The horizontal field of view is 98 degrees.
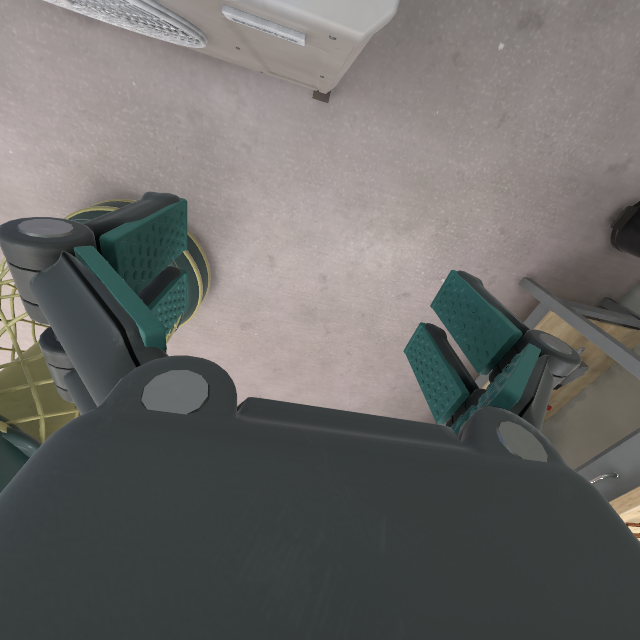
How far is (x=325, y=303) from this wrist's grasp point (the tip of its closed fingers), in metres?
1.294

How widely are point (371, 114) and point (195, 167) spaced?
67.1 centimetres

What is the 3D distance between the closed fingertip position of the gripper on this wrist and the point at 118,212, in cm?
7.6

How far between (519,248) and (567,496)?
5.123 feet

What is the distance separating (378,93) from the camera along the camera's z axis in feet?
3.078

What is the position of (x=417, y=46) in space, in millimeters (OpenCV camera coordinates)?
(307, -861, 874)

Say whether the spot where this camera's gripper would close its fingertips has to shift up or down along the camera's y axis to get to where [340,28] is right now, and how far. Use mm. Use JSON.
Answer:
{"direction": "up", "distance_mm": 270}

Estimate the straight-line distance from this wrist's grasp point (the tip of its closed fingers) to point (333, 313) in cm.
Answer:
133.1

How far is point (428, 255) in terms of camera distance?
128.4 cm

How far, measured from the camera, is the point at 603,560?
0.108ft

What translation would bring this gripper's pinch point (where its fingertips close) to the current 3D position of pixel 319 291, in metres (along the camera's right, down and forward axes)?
(0.000, -0.127, 1.250)

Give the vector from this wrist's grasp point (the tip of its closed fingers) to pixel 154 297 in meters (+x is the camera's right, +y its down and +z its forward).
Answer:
(-0.058, 0.006, -0.028)

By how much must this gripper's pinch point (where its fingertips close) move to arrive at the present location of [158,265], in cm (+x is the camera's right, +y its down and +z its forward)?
(-5.1, -0.4, -3.7)

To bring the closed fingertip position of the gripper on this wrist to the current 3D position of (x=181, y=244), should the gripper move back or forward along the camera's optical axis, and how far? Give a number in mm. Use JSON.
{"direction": "back", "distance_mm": 20}

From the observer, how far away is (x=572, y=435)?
1558 millimetres

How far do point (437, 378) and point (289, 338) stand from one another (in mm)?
1446

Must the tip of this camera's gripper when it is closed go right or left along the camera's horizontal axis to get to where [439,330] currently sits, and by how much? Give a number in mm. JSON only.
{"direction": "right", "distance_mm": 61}

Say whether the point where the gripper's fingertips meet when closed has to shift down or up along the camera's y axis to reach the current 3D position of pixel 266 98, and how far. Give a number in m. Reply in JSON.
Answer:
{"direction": "up", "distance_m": 0.733}

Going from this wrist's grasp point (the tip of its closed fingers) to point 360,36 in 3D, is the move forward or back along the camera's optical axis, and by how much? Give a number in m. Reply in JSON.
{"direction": "forward", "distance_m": 0.147}

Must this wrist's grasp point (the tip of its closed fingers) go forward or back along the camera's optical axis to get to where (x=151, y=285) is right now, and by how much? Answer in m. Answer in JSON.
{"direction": "back", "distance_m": 0.024}
